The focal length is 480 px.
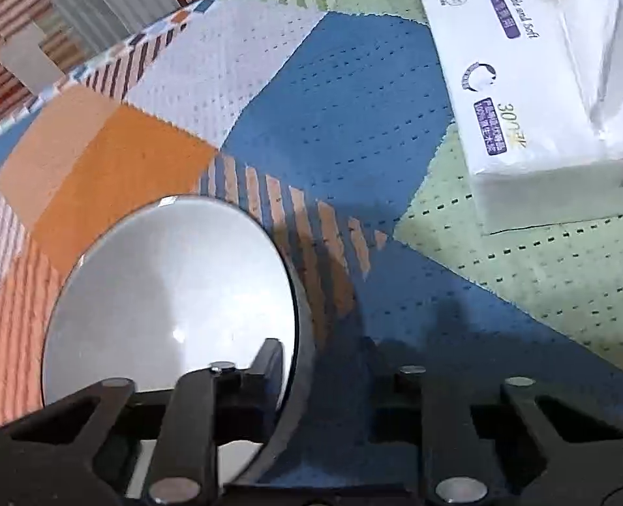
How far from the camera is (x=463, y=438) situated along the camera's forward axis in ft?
0.230

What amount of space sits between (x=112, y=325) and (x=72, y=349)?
0.020 metres

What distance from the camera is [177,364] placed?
188 mm

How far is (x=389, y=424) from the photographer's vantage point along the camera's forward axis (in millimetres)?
92

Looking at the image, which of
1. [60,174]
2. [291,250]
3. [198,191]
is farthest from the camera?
[60,174]

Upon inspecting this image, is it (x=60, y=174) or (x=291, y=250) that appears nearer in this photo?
(x=291, y=250)

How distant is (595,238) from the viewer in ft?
0.548

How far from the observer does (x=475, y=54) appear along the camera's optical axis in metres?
0.166

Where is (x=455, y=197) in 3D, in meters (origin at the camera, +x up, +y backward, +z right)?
(0.023, -0.201, 0.062)

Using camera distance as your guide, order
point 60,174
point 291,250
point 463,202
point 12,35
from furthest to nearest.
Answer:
1. point 12,35
2. point 60,174
3. point 291,250
4. point 463,202

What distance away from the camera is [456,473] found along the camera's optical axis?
0.061 meters

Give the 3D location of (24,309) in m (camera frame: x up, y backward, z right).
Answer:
(-0.038, -0.278, -0.188)

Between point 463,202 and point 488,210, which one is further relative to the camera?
point 463,202

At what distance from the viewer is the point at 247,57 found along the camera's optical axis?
1.027 ft

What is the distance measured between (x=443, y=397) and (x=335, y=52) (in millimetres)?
246

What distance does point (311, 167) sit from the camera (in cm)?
24.1

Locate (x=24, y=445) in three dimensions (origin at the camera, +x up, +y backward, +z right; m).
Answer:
(-0.030, -0.062, -0.044)

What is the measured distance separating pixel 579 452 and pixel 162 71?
1.217 ft

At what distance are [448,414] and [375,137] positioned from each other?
7.01 inches

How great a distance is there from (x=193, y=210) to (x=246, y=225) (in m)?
0.024

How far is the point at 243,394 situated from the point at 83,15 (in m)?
1.208

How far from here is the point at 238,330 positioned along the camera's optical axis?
18.0 centimetres

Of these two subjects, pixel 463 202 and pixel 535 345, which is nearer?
pixel 535 345
